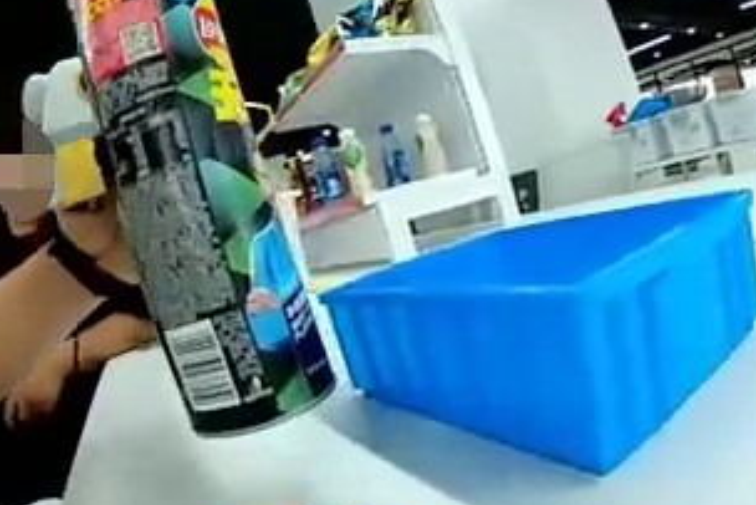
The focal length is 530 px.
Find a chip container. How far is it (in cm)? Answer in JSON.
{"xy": [182, 200], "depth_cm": 18.8}
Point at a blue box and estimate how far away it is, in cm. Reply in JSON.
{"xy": [550, 322], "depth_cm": 16.3}
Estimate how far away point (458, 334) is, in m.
0.21
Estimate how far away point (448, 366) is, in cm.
23.4
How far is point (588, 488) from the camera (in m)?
0.16
